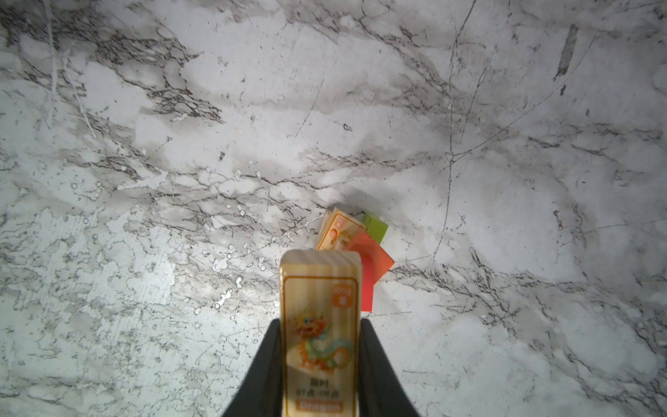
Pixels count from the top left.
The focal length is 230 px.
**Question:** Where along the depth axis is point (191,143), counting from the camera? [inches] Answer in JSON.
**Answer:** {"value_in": 8.3}

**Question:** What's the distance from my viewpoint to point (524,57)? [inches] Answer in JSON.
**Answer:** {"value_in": 8.2}

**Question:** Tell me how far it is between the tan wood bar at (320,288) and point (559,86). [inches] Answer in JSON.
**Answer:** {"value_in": 11.1}

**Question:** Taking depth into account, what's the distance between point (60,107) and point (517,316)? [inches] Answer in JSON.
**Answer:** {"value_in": 18.1}

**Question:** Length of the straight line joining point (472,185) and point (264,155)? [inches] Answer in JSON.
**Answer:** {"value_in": 7.6}

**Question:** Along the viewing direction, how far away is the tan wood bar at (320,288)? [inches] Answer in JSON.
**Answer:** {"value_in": 2.8}

